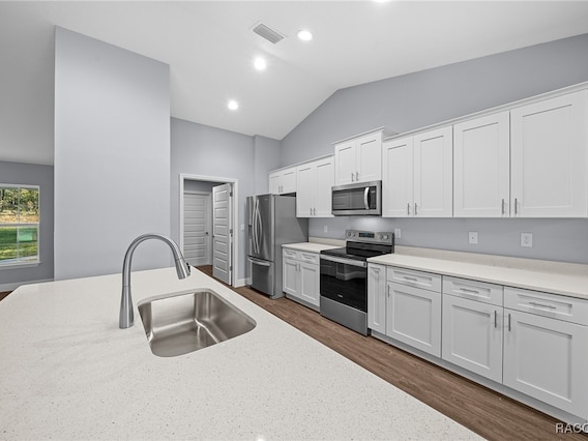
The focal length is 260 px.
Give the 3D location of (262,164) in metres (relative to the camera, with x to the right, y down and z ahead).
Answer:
(-0.60, -1.09, 4.95)

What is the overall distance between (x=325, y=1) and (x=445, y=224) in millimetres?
2387

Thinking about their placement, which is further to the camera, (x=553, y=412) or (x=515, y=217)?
(x=515, y=217)

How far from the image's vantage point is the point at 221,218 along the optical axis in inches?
205

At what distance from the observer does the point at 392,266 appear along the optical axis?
99.8 inches

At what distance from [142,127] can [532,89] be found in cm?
367

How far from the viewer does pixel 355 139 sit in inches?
128

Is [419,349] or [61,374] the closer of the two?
[61,374]

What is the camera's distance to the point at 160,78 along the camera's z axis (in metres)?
2.80

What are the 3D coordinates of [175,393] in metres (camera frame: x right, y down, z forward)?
(-0.30, 0.44, 0.66)

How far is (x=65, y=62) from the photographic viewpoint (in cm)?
230

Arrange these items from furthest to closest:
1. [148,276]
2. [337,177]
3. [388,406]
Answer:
1. [337,177]
2. [148,276]
3. [388,406]

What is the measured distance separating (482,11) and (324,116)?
8.09ft

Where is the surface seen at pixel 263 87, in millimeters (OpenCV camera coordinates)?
(-423, -1884, 3630)

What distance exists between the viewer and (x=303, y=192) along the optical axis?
414cm

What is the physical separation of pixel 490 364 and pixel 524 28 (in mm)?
2684

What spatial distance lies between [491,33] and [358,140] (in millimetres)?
1498

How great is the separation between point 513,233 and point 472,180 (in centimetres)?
60

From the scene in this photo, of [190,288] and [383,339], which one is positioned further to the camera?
[383,339]

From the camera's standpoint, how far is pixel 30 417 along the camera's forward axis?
0.59m

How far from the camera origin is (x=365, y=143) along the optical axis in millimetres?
3126

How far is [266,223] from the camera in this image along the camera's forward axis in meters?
4.25

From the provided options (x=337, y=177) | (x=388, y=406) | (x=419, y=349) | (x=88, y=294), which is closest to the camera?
(x=388, y=406)
